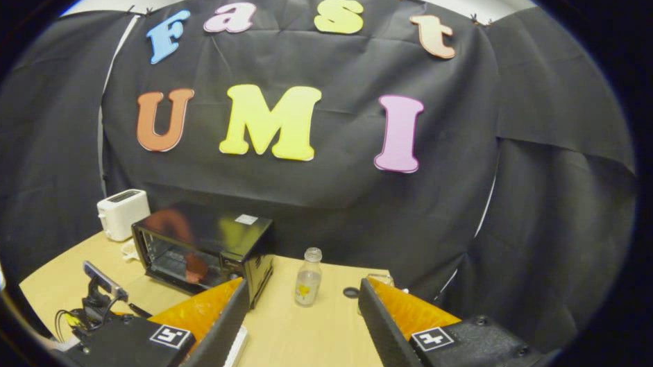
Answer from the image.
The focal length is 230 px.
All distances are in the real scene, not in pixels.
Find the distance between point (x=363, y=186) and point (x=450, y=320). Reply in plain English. approx 0.696 metres
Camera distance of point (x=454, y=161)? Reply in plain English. That's 0.729 metres.
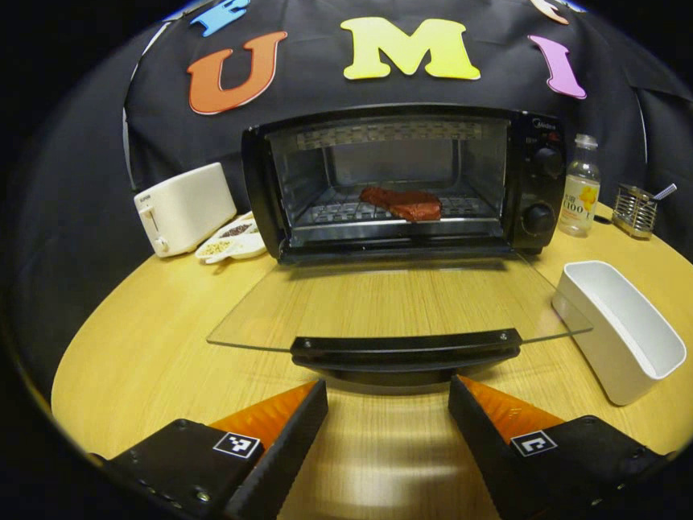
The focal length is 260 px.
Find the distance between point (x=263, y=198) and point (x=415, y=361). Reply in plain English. approx 0.239 metres
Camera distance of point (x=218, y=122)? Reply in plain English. That's 0.513 metres.
